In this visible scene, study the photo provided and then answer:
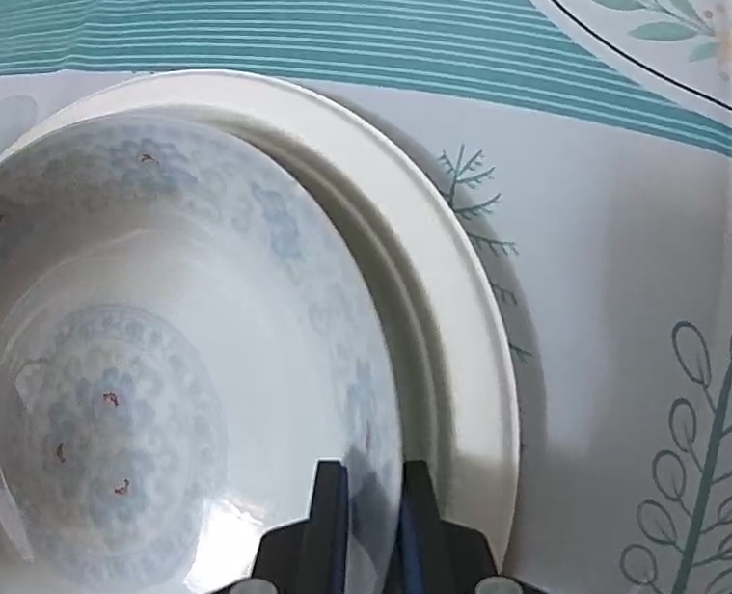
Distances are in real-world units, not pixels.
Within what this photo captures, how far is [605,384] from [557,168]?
0.203 feet

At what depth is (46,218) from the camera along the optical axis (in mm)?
161

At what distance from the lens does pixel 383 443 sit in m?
0.12

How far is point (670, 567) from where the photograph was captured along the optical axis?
12.6cm

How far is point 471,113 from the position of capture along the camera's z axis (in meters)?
0.17

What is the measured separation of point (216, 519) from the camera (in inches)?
5.59

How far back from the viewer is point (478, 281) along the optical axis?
0.14 metres

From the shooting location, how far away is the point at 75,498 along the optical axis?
153 mm

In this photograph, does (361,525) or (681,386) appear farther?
(681,386)

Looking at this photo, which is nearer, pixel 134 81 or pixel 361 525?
pixel 361 525

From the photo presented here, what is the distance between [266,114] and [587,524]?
0.464ft

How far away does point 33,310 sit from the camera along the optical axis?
0.17m

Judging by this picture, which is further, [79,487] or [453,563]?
[79,487]

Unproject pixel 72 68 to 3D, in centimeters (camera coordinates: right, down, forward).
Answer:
(-12.3, -9.8, 21.4)

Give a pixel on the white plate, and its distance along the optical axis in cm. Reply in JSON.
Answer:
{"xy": [441, 279], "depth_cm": 13.9}

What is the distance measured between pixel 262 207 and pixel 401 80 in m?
0.07

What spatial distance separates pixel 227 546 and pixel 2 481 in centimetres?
8.6

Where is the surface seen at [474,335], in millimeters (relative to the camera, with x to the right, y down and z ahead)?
(25, 9, 134)
